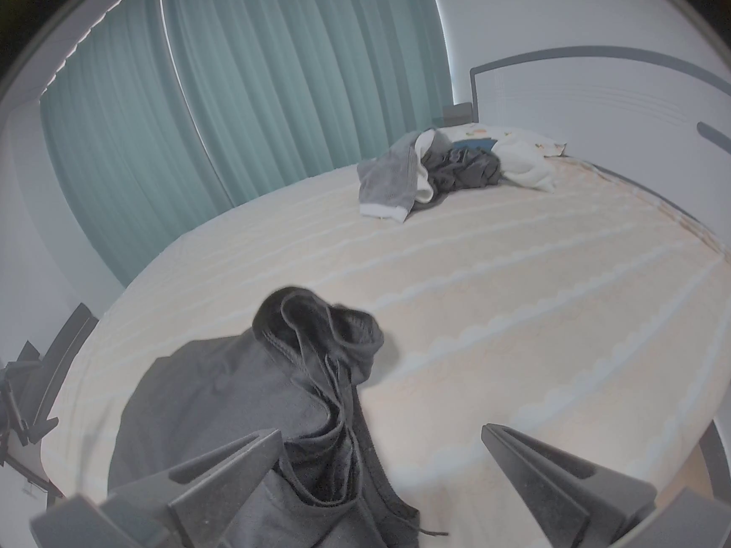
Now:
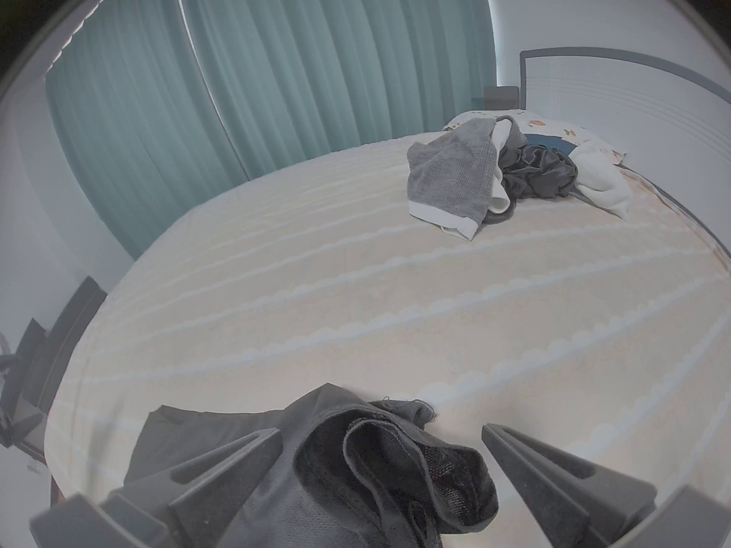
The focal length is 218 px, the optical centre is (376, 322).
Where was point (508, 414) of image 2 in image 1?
[412, 313]
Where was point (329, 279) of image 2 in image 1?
[295, 260]
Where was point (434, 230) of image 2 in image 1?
[376, 221]
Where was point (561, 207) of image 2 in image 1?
[488, 192]
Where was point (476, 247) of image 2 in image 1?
[405, 226]
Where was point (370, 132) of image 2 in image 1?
[342, 158]
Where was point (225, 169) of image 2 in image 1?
[212, 199]
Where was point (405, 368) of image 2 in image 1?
[340, 298]
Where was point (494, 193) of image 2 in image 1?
[419, 186]
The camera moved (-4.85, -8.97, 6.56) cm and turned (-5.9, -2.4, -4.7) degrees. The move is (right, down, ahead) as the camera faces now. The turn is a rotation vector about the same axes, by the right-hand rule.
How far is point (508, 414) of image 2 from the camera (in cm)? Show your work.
Same point in image 1: (412, 313)
Lens distortion: too large to triangulate
Depth ≈ 13.1 cm
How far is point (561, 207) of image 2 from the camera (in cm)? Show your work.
Same point in image 1: (488, 192)
Lens distortion: too large to triangulate
Depth ≈ 28.0 cm
